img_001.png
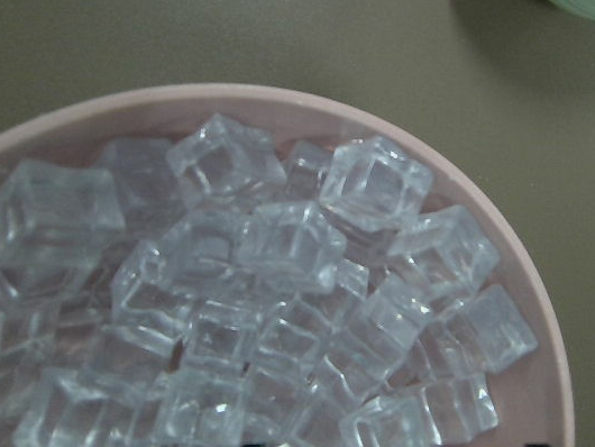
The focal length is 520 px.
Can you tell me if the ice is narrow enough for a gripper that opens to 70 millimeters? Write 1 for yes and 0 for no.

1

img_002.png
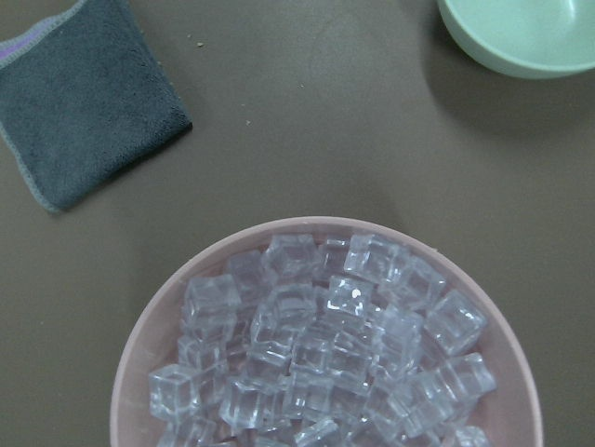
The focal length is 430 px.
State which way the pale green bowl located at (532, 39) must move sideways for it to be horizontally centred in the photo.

left

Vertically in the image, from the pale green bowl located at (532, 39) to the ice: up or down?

down

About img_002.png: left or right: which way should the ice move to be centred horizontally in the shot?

left

